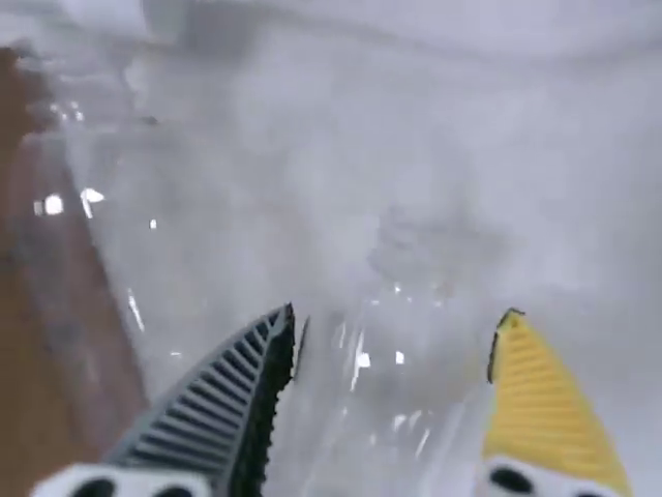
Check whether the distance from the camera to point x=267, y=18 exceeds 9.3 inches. no
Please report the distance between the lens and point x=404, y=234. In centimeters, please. 14.0 centimeters
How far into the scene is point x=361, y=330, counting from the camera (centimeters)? 15.4 centimeters
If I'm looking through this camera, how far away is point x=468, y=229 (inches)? 5.4 inches
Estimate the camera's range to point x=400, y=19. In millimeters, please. 118 millimeters
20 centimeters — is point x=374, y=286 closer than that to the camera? yes
